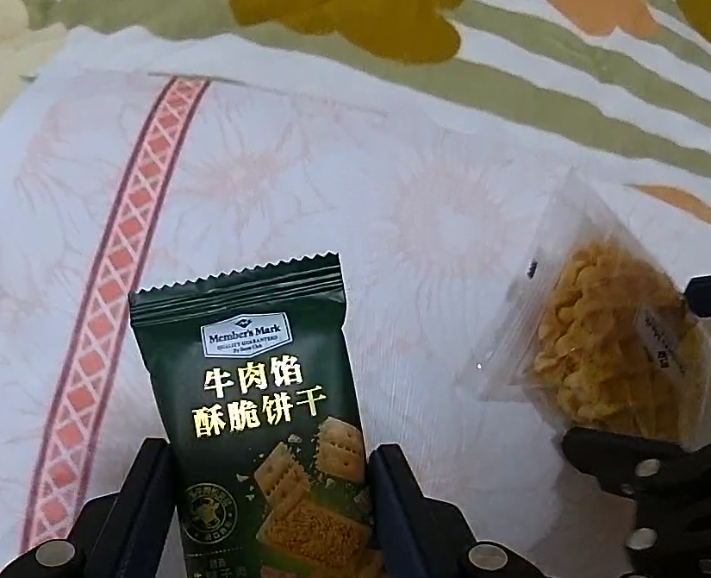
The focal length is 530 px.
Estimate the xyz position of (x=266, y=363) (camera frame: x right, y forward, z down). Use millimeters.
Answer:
(-20, 119, 17)

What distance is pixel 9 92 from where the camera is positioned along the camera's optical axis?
1.228ft

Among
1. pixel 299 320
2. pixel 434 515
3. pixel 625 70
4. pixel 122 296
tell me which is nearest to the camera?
pixel 434 515

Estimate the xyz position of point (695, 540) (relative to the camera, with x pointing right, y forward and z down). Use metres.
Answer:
(0.102, 0.118, 0.069)

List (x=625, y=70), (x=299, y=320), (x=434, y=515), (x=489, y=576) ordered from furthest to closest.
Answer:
(x=625, y=70), (x=299, y=320), (x=434, y=515), (x=489, y=576)

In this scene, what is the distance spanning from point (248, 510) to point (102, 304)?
95 millimetres

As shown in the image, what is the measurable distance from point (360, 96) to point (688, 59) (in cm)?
63.4

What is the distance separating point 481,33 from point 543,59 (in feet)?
0.28

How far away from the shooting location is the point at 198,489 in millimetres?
109

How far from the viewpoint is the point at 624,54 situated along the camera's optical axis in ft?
2.10

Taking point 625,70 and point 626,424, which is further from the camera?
point 625,70

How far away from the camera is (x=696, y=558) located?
0.11m

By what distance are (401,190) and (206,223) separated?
0.08 metres

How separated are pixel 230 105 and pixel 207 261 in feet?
0.25

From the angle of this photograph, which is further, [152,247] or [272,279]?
[152,247]

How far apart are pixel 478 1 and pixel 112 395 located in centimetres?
64.1

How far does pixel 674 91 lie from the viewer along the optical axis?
0.64 m

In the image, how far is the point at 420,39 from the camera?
531 millimetres

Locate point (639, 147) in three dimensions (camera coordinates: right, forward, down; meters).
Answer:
(0.347, 0.561, -0.172)

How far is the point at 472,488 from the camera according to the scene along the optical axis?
17.2 centimetres

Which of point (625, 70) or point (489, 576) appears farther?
point (625, 70)

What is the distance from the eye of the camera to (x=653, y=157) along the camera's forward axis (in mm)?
560

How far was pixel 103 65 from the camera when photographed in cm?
40.5
